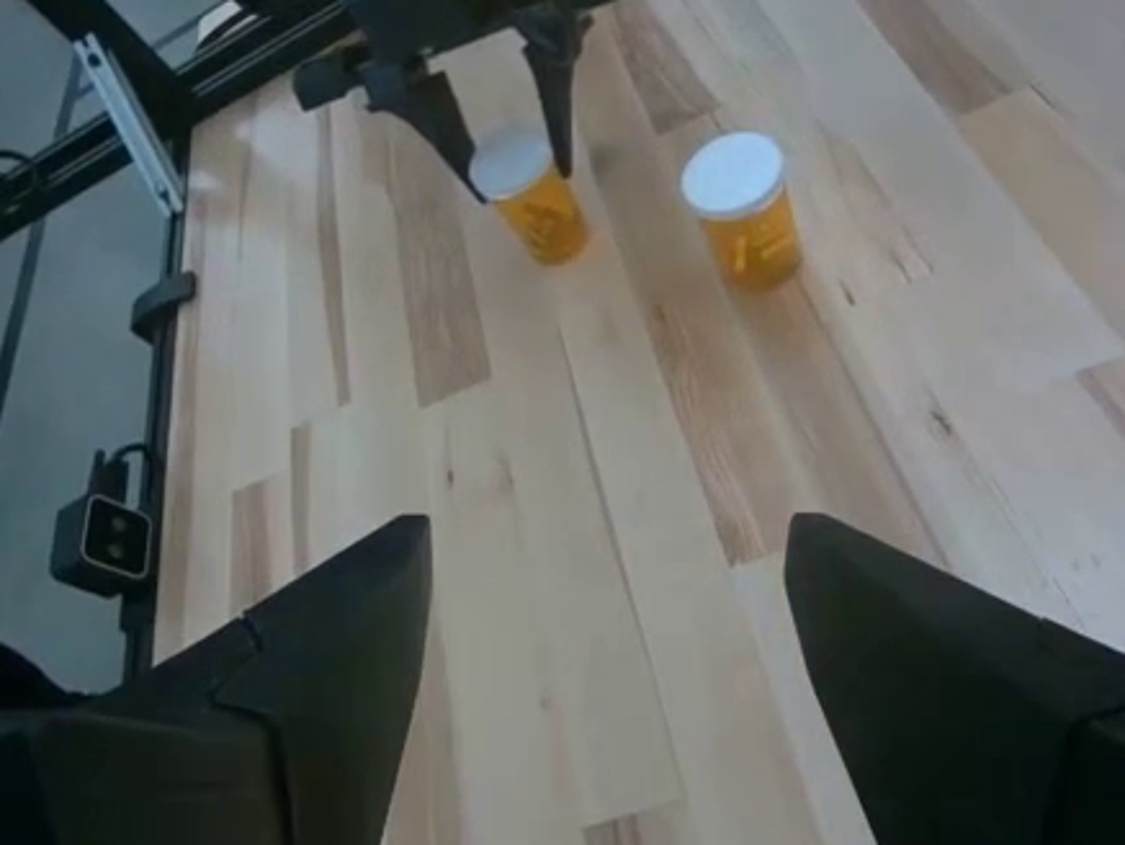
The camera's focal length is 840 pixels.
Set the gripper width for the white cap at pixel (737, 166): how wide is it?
Something like 4.3 cm.
